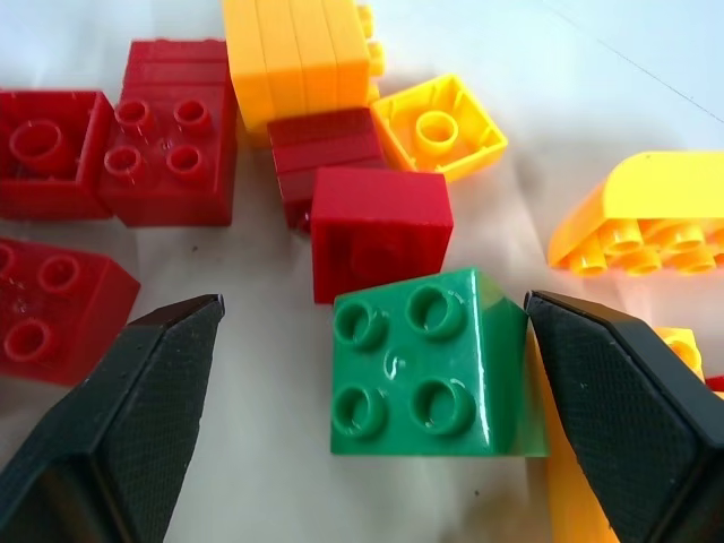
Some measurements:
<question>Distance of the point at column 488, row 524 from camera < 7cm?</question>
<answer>Nope</answer>
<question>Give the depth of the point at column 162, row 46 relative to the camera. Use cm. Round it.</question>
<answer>Maybe 13cm.</answer>
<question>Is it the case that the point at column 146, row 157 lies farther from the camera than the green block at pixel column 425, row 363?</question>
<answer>Yep</answer>
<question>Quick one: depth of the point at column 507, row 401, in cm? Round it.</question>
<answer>The depth is 8cm.</answer>
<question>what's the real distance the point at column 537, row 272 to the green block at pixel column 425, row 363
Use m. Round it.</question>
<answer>Close to 0.06m.</answer>
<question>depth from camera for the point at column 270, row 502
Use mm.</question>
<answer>That's 101mm.</answer>
